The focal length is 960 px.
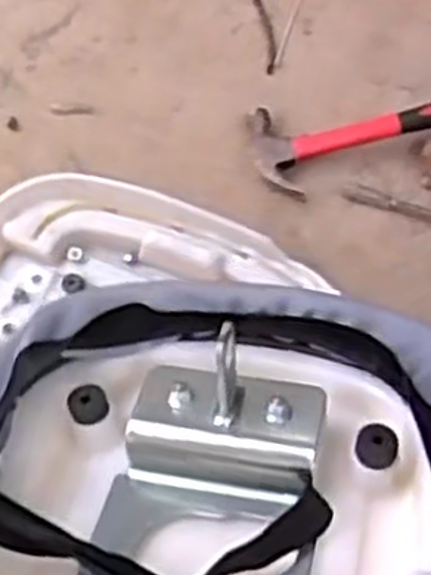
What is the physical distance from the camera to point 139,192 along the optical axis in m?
0.855

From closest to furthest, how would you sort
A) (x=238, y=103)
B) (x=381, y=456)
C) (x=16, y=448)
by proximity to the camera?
(x=381, y=456)
(x=16, y=448)
(x=238, y=103)

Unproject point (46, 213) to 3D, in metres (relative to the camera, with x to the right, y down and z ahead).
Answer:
(-0.154, -0.068, 0.866)

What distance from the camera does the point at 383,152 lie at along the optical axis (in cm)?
89.8

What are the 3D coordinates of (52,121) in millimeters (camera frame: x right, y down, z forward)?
(-162, -165, 948)

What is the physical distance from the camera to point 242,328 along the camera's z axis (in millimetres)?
497

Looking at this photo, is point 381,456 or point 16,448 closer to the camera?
point 381,456

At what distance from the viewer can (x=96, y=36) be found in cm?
98.4

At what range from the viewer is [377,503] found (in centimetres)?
44.8

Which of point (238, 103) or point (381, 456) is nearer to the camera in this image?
point (381, 456)

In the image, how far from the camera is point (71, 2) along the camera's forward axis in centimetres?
99.1

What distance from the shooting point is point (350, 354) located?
480 mm

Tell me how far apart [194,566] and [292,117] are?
585 millimetres

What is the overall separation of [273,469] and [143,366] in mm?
96

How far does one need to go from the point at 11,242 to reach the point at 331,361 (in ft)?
1.501

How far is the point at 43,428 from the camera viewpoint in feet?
1.632

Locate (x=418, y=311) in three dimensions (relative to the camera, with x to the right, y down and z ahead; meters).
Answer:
(0.180, 0.022, 0.861)

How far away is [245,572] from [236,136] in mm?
562

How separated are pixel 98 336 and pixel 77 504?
87 mm

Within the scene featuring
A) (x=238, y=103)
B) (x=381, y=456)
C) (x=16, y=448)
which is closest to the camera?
(x=381, y=456)

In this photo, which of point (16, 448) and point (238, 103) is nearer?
point (16, 448)

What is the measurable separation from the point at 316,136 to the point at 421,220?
0.124m

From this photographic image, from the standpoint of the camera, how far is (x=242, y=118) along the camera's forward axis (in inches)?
36.16
